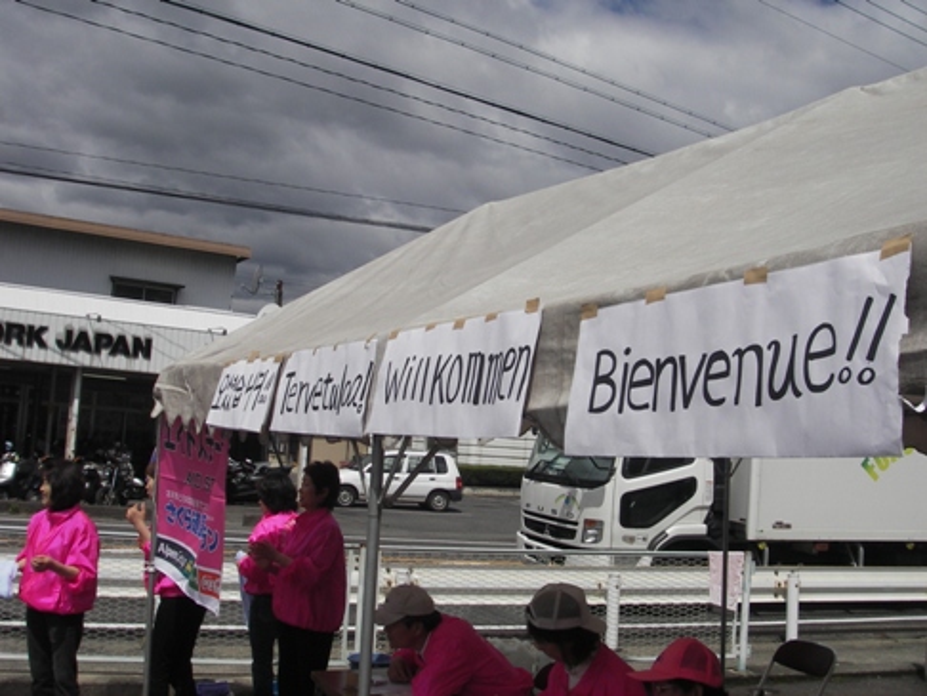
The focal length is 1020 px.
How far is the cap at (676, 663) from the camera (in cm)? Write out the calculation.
Endpoints: (629, 675), (722, 675)
Actual span ≈ 25.8 cm
Span in the image = 722 − 629 = 93 px
Depth = focal length × actual span ÷ span in the image = 1020 × 25.8 ÷ 93 = 283.0 cm
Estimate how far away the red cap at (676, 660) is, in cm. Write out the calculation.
Endpoints: (629, 675), (722, 683)
Actual span ≈ 25.8 cm
Span in the image = √((722 − 629)² + (683 − 675)²) = 93 px
Depth = focal length × actual span ÷ span in the image = 1020 × 25.8 ÷ 93 = 283.0 cm
